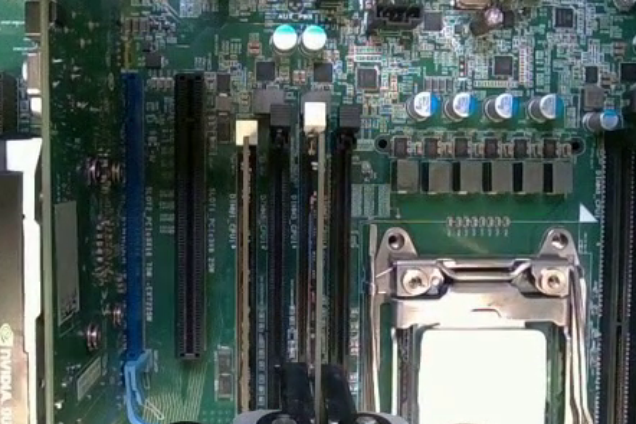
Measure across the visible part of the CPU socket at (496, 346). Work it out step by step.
True size ≈ 7.3 cm
Endpoints: (370, 346), (586, 346)
Apparent size = 586 − 370 = 216 px
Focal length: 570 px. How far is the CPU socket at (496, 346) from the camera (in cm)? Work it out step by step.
Distance = focal length × true size ÷ apparent size = 570 × 7.3 ÷ 216 = 19.3 cm
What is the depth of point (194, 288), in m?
0.184
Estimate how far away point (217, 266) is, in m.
0.187
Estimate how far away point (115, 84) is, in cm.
16.2
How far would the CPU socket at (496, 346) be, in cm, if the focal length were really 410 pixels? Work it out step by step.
Distance = focal length × true size ÷ apparent size = 410 × 7.3 ÷ 216 = 13.9 cm
